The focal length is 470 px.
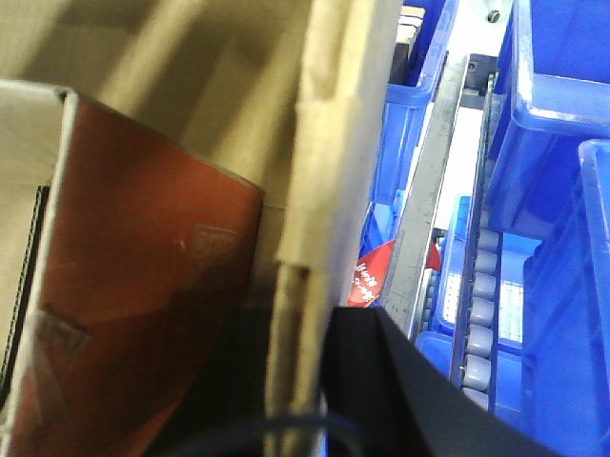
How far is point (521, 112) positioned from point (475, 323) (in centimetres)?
21.8

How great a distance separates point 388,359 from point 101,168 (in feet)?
0.25

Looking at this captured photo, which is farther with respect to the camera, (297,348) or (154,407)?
(154,407)

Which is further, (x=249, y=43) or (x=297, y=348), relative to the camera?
(x=249, y=43)

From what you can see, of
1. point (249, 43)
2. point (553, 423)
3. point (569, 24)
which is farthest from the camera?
point (569, 24)

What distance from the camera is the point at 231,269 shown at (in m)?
0.20

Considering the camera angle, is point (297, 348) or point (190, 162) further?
point (190, 162)

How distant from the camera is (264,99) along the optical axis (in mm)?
280

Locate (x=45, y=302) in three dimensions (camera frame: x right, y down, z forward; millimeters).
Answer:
(-54, 19, 99)

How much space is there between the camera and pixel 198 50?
28.7 cm

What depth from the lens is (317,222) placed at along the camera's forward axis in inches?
3.01

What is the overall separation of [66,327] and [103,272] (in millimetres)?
15

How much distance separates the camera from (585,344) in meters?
0.32

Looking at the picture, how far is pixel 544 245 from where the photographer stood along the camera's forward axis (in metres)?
0.50

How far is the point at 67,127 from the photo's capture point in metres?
0.10

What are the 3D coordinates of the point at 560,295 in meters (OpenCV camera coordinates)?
(0.214, 0.070, 0.396)

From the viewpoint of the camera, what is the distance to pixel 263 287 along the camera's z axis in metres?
0.24

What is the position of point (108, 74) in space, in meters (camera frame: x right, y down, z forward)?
(-0.119, -0.084, 0.288)

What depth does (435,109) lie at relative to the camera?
676 mm

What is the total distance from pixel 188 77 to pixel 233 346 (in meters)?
0.23

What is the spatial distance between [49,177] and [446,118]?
0.57m

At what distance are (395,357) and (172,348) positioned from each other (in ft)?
0.31

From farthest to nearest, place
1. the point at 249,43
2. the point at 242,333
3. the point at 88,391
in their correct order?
the point at 249,43
the point at 88,391
the point at 242,333
